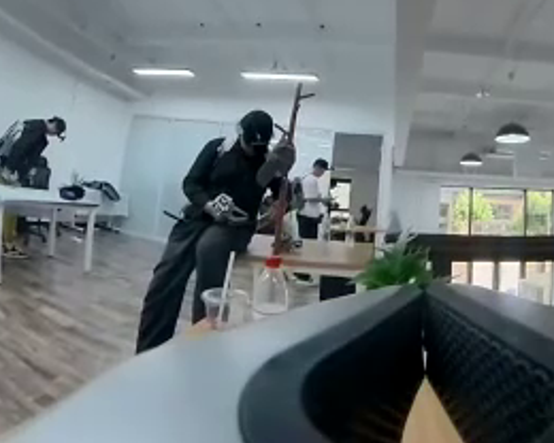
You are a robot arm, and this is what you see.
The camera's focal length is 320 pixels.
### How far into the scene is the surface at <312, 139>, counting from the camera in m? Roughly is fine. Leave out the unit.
5.4

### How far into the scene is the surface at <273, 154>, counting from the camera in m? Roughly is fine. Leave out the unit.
1.6

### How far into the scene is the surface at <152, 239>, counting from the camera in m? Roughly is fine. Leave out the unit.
6.3

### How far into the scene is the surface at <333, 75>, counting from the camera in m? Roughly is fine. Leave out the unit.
5.1

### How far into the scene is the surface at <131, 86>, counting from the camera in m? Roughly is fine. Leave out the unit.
6.1

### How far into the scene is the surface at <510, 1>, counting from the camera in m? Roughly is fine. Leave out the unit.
2.3

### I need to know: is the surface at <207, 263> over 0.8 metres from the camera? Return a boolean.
True

